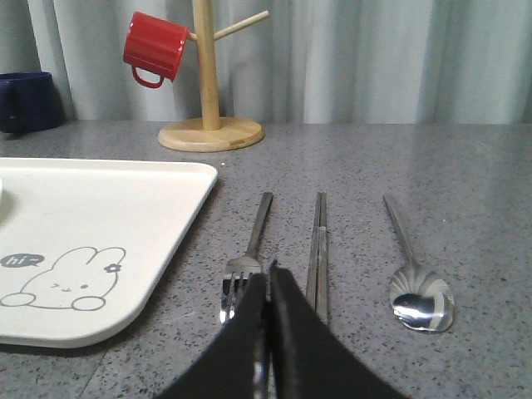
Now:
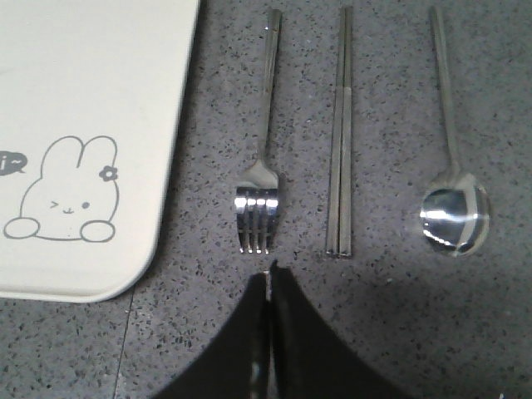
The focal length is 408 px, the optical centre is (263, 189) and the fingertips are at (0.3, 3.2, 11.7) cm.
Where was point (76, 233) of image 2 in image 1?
[67, 304]
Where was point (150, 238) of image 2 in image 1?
[136, 302]
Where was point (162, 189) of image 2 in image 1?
[156, 276]
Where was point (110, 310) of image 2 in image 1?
[78, 364]
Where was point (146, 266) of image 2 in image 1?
[126, 323]
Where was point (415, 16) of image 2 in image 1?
[373, 199]
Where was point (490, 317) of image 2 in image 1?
[472, 380]
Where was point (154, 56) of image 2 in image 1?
[171, 209]
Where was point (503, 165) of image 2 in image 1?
[458, 276]
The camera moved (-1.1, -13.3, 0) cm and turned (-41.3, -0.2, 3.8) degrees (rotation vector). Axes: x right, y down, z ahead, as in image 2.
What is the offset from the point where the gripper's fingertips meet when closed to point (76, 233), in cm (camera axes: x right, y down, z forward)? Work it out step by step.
In image 1: (67, 304)
Lens distortion: small
Without the rotation = (67, 304) rotated by (41.3, 0.2, -3.8) degrees = (56, 9)
Disparity in y = 9 − 233 = -224 px
Pixels from centre = 9 − 189 = -180 px
Depth = (focal length × move down − pixels from centre × move ahead) ÷ disparity = (408 × (-13.3) − (-180) × 0) ÷ (-224) = (-5426.4 − 0) ÷ (-224) = -5426.4 ÷ (-224) = 24.2 cm
Right of the camera = (x − centre x) × depth ÷ focal length = (76 − 263) × 24.2 ÷ 408 = -11.1 cm
Down from the camera = (y − centre y) × depth ÷ focal length = (233 − 189) × 24.2 ÷ 408 = 2.6 cm
From the fingertips = (right, down, depth) − fingertips = (-11.1, 2.6, 24.2) − (0.3, 3.2, 11.7) = (-11.4, -0.6, 12.5) cm
Between the fingers? no
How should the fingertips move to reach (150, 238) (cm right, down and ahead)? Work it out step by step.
In image 1: (136, 302)
Lens distortion: small
Without the rotation = (136, 302) rotated by (41.3, 0.2, -3.8) degrees = (127, 1)
Disparity in y = 1 − 238 = -237 px
Pixels from centre = 1 − 189 = -188 px
Depth = (focal length × move down − pixels from centre × move ahead) ÷ disparity = (408 × (-13.3) − (-188) × 0) ÷ (-237) = (-5426.4 − 0) ÷ (-237) = -5426.4 ÷ (-237) = 22.9 cm
Right of the camera = (x − centre x) × depth ÷ focal length = (150 − 263) × 22.9 ÷ 408 = -6.3 cm
Down from the camera = (y − centre y) × depth ÷ focal length = (238 − 189) × 22.9 ÷ 408 = 2.8 cm
From the fingertips = (right, down, depth) − fingertips = (-6.3, 2.8, 22.9) − (0.3, 3.2, 11.7) = (-6.6, -0.4, 11.2) cm
Between the fingers? no
